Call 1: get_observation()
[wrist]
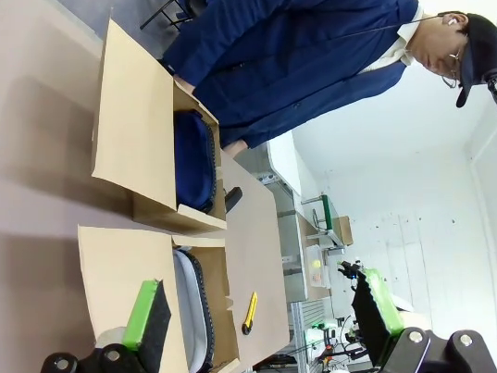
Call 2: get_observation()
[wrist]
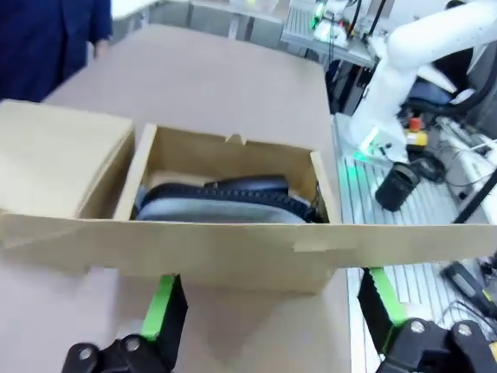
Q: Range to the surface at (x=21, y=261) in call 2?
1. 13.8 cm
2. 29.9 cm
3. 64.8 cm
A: 2
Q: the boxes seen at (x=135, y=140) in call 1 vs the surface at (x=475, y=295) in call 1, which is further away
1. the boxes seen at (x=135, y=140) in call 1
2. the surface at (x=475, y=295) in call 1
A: 2
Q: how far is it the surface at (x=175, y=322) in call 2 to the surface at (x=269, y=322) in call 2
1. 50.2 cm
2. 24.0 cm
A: 2
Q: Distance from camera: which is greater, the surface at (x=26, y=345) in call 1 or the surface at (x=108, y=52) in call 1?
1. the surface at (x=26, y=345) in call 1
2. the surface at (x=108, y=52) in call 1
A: 2
